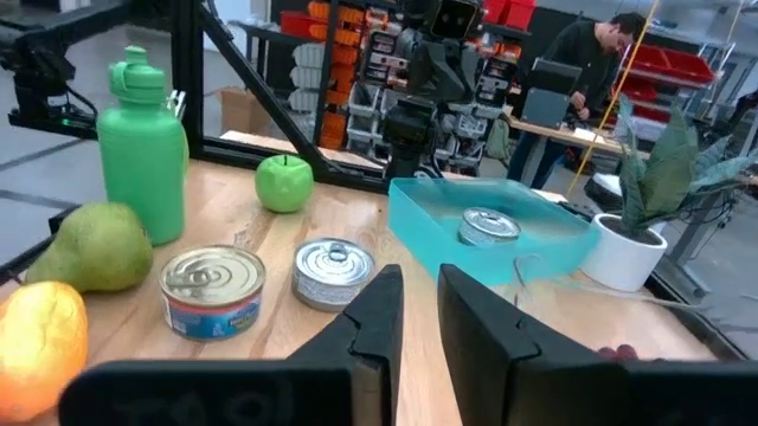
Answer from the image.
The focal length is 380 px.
Measured from the camera, the apple at (286, 172) is 20 inches away.
The straight-line distance between the silver tin at (488, 228) and the apple at (286, 172) is 11 inches.
The depth of the tin can at (211, 278) is 13 inches.
The width across the apple at (286, 172) works out to 3 inches.
